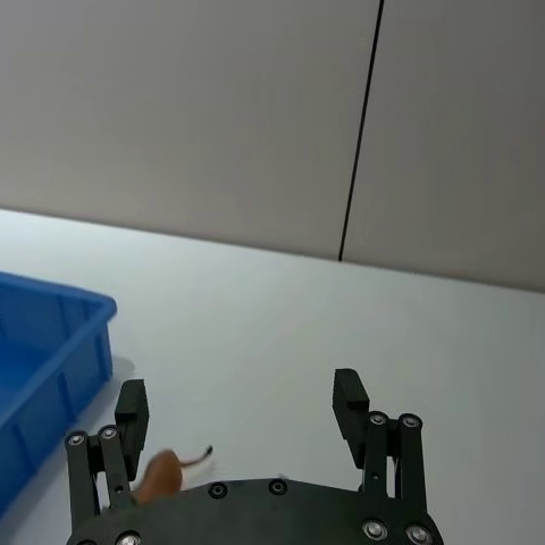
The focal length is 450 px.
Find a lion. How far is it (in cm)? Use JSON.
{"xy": [164, 478], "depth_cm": 24.9}
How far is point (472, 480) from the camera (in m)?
0.301
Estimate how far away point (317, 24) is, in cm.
44.9
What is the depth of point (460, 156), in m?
0.469
